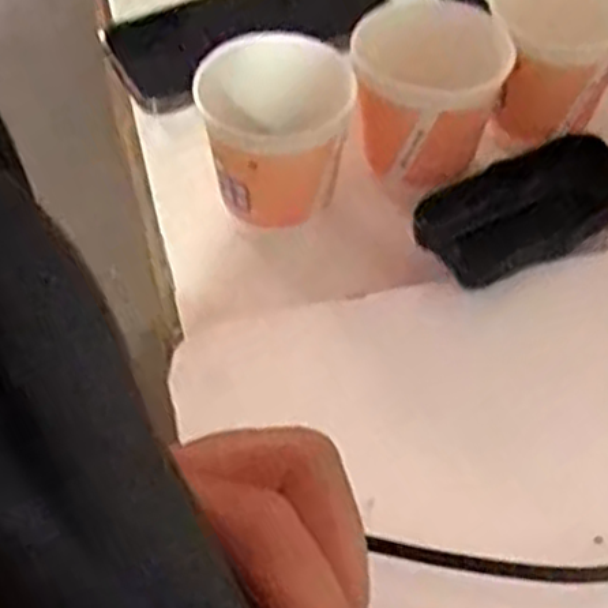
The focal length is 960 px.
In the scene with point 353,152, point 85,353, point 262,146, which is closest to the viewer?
point 85,353

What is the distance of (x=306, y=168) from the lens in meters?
0.423

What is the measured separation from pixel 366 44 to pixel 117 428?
0.997 ft

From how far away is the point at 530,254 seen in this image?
0.436 meters

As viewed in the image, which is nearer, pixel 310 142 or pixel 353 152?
pixel 310 142

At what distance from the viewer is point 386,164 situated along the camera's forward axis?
47.3 cm

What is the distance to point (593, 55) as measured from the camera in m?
0.457

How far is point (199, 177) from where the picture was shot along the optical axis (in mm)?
490

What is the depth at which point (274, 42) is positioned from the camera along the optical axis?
0.437m

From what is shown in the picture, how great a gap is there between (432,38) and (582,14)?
0.071 metres

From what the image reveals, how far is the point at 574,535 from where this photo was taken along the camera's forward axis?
354mm

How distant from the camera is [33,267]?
5.76 inches

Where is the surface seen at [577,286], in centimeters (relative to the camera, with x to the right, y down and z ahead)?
(12.2, -0.7, 43.1)

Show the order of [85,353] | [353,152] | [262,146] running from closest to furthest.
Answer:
[85,353] < [262,146] < [353,152]

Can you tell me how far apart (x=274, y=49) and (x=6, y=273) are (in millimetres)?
314

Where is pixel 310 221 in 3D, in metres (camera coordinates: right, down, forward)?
(0.003, -0.039, 0.459)

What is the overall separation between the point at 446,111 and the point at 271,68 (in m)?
0.080

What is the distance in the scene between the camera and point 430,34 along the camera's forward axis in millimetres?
454

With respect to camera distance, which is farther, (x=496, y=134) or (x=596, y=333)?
(x=496, y=134)

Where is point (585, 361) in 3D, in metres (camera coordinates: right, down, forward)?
(0.120, 0.025, 0.410)

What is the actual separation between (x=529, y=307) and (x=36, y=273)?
31.0cm

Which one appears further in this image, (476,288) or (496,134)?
(496,134)

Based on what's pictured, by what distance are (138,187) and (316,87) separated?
0.354 ft
